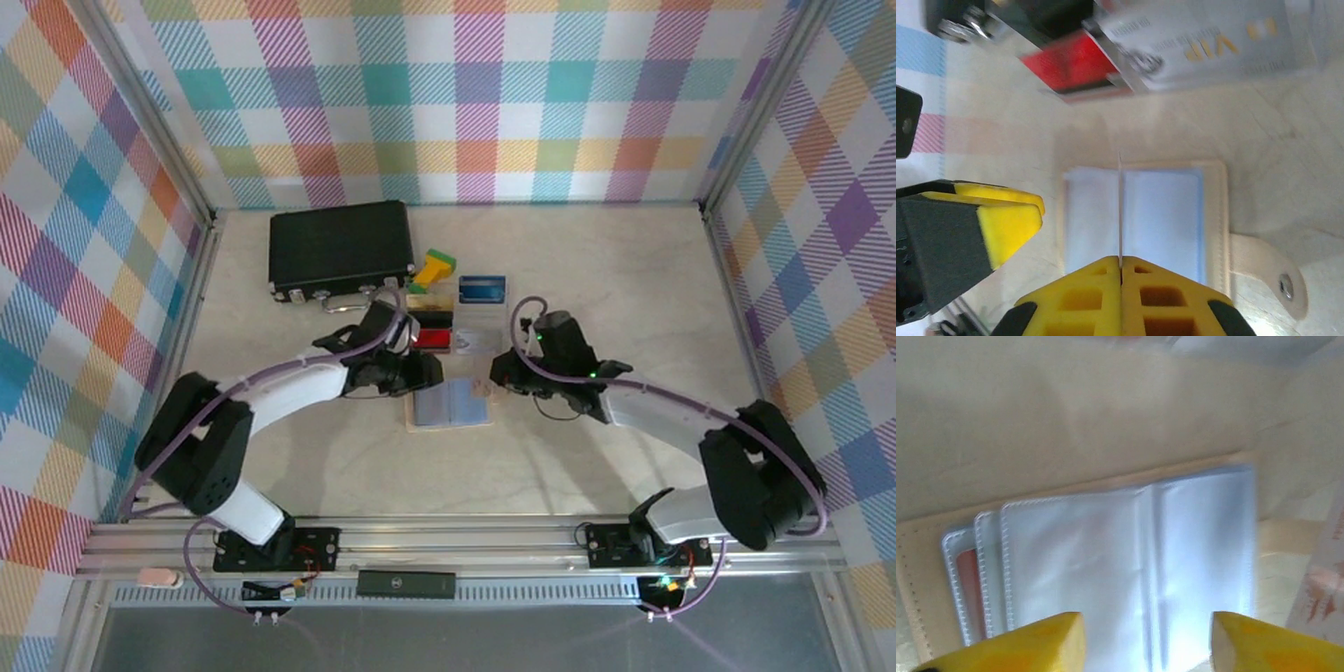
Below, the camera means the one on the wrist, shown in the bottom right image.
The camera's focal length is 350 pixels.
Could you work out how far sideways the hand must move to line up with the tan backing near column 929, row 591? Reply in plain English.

Looks like 71 millimetres to the left.

